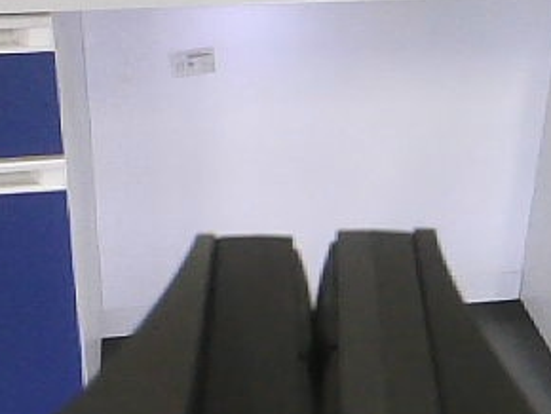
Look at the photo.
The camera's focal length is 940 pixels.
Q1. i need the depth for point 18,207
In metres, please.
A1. 0.913

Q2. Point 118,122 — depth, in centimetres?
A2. 128.9

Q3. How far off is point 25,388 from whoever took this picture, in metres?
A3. 1.029

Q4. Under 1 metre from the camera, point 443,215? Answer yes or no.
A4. No.

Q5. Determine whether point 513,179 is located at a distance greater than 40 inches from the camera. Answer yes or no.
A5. Yes.

